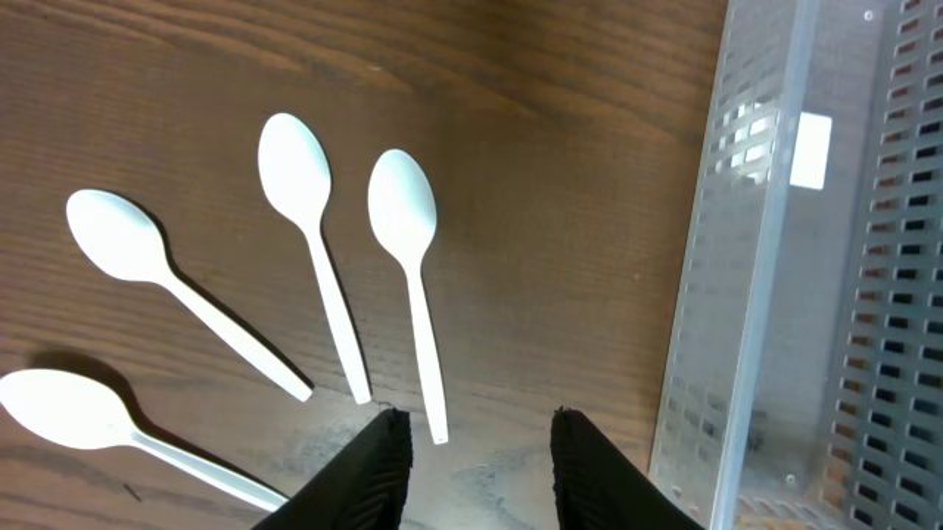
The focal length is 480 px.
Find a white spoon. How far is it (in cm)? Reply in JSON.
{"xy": [292, 161], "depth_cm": 26.9}
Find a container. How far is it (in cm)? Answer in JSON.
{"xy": [800, 429], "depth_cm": 29.4}
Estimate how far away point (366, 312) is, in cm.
27.4
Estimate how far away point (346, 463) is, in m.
0.070
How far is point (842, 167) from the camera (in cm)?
29.8
